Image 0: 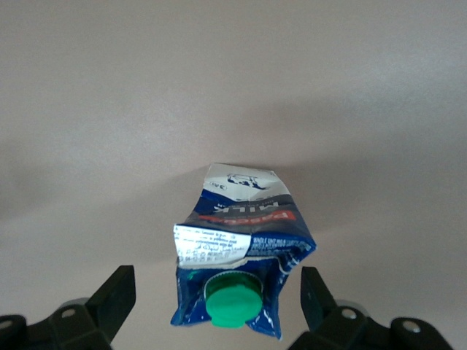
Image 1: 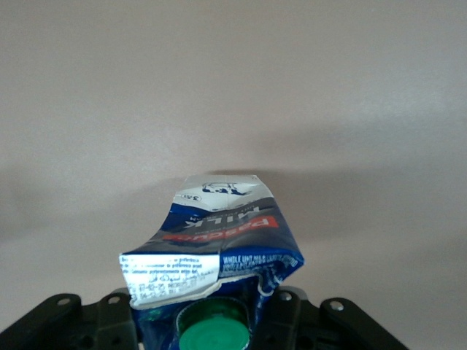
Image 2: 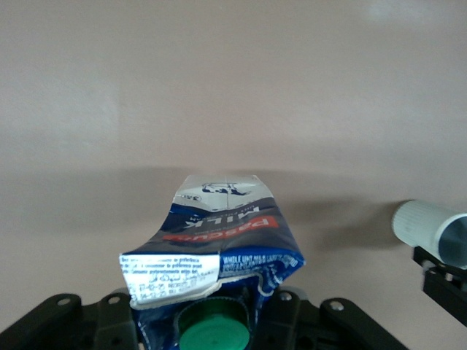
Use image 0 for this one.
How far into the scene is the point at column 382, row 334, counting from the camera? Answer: Its depth is about 4.0 in.
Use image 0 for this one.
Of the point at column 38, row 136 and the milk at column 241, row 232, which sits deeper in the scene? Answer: The point at column 38, row 136 is further away.
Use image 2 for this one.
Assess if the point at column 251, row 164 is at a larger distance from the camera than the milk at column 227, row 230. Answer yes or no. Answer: Yes.
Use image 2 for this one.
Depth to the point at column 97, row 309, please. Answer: 4.2 in, roughly.
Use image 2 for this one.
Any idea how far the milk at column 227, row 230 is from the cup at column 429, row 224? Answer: Best guess: 15.0 in.
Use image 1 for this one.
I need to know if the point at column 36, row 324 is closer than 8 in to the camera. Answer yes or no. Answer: Yes.
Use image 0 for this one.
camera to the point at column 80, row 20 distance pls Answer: I'd say 11.5 in.
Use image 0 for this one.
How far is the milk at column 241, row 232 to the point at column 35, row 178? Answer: Somewhere around 11.8 in.
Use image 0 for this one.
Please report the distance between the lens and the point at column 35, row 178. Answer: 12.6 in from the camera.
